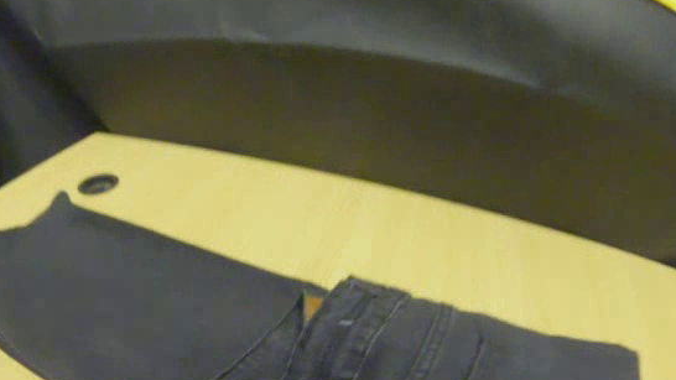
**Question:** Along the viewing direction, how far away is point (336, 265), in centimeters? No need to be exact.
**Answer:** 37 cm

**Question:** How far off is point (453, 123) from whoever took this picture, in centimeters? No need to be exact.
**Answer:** 44 cm

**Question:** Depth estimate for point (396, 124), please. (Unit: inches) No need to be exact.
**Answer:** 18 in

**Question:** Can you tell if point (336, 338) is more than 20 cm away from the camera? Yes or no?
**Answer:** Yes

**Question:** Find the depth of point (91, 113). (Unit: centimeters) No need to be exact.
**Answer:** 56 cm

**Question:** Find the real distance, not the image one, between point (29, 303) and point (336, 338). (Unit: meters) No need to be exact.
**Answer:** 0.25 m

